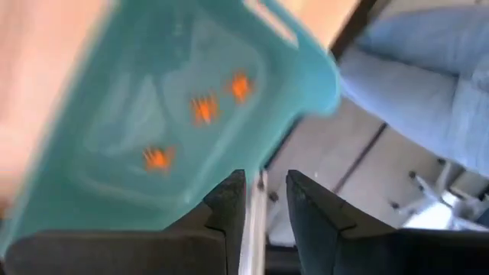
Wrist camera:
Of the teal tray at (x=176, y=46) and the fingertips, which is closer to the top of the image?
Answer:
The teal tray at (x=176, y=46)
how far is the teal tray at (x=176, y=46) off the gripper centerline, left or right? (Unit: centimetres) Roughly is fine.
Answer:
Left 6 cm
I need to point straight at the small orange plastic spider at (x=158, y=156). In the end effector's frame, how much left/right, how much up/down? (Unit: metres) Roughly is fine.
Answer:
Left 0.09 m; down 0.04 m
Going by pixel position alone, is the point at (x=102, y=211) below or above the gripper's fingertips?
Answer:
Below
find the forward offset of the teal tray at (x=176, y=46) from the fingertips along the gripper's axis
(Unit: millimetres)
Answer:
103 mm
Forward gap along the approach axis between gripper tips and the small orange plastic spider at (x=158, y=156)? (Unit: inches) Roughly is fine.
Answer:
4 in
